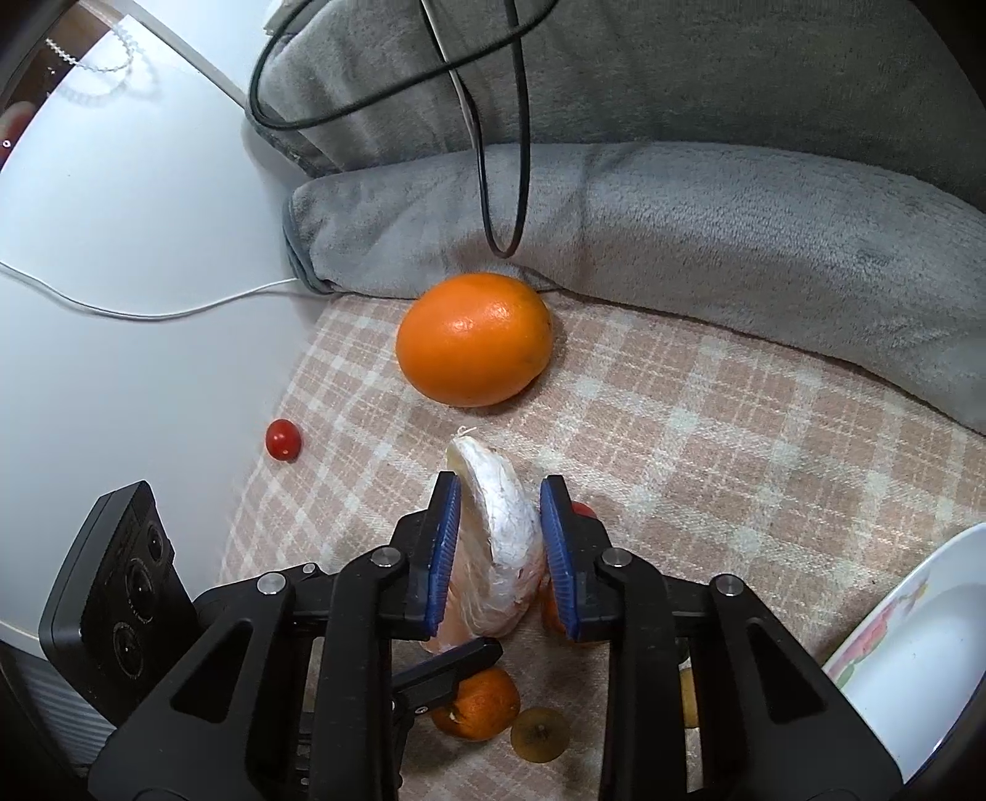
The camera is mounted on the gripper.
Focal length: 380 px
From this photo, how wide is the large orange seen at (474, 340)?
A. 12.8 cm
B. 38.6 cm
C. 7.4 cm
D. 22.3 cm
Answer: C
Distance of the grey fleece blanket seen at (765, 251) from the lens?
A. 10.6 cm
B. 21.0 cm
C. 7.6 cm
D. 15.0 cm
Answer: A
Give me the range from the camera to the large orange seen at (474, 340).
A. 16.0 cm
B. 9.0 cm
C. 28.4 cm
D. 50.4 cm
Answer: A
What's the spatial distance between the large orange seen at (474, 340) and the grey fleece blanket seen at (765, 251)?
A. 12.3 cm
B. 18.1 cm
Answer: A
